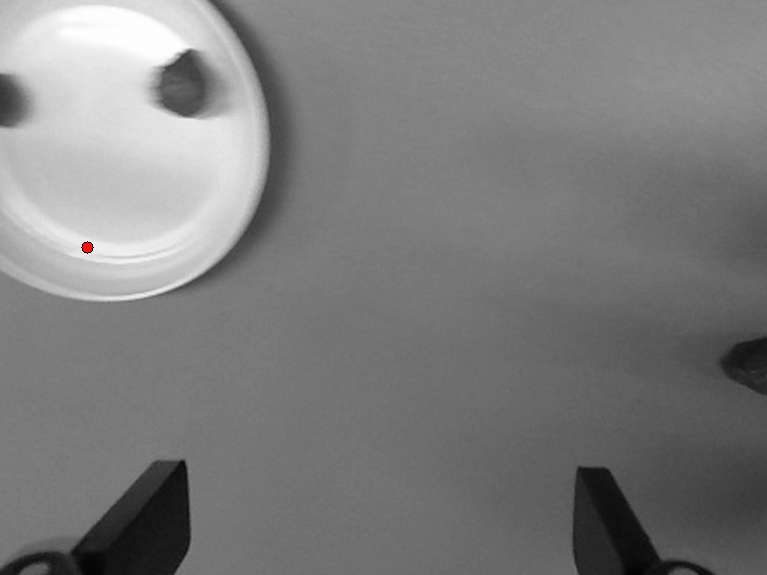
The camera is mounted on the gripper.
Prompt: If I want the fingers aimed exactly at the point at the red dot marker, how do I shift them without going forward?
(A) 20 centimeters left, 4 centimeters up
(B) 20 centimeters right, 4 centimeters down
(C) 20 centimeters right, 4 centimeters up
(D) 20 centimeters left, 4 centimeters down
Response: A

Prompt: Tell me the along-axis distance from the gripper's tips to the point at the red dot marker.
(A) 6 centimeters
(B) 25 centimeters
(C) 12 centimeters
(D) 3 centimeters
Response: B

